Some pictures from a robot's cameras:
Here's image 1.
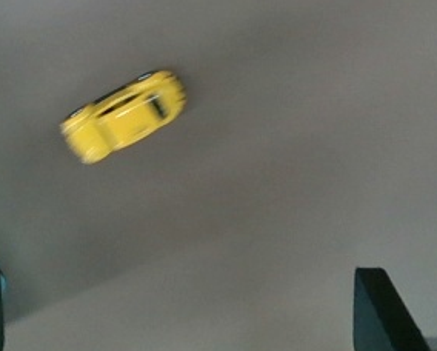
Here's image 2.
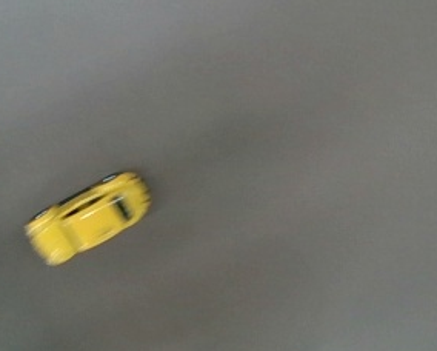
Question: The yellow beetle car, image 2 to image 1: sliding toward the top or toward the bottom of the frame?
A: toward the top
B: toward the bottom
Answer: A

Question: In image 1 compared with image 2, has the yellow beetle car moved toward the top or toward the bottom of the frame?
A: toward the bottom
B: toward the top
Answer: B

